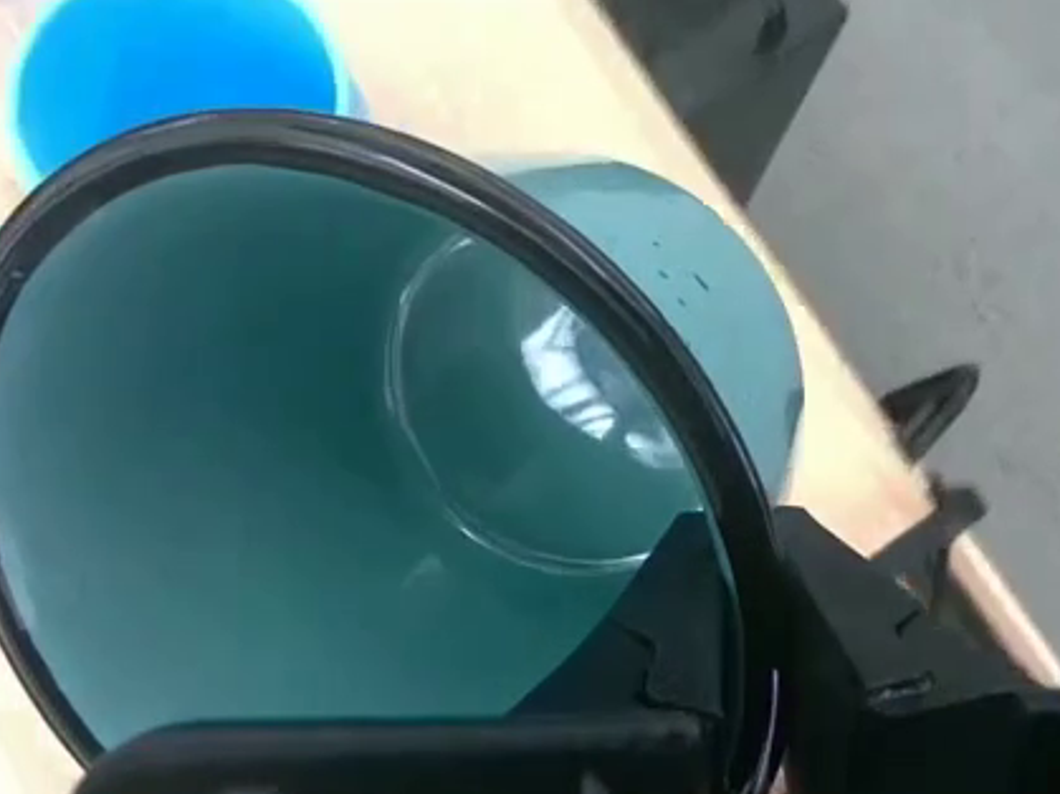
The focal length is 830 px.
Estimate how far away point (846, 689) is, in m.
0.07
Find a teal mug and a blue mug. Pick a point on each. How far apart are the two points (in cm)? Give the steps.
Teal mug: pixel (365, 380), depth: about 15.8 cm
Blue mug: pixel (178, 34), depth: about 23.5 cm
Gap in the image plane: about 13.0 cm
Depth gap = 23.5 - 15.8 = 7.7 cm
Straight-line distance = sqrt(gap in the image plane^2 + depth gap^2) = sqrt(13.0^2 + 7.7^2) = 15.1 cm
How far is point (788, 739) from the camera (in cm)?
8.8
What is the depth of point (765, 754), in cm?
8.9
